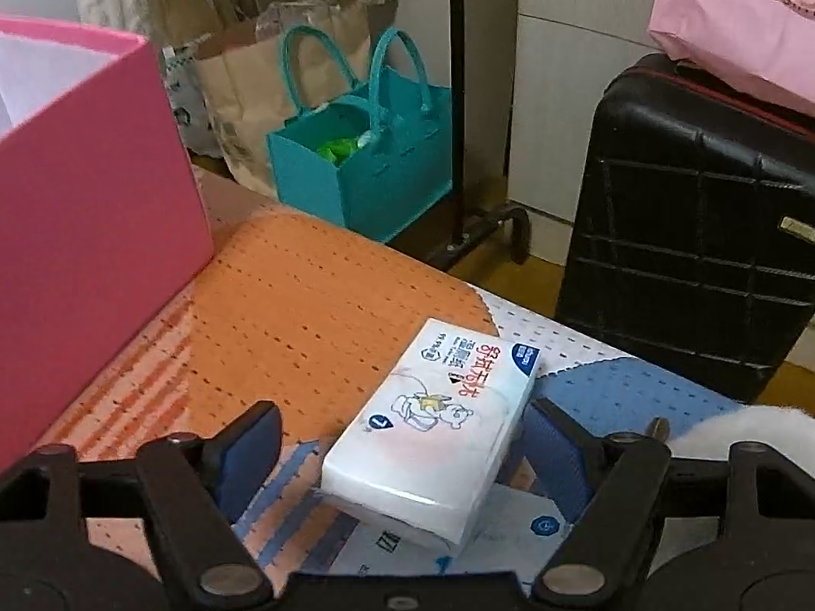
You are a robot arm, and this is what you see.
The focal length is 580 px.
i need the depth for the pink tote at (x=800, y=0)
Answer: 45.7 centimeters
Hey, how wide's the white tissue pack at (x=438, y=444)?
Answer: 4.2 centimeters
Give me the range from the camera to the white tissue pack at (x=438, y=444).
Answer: 14.9 centimeters
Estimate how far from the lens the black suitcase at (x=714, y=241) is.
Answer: 60.8 centimeters
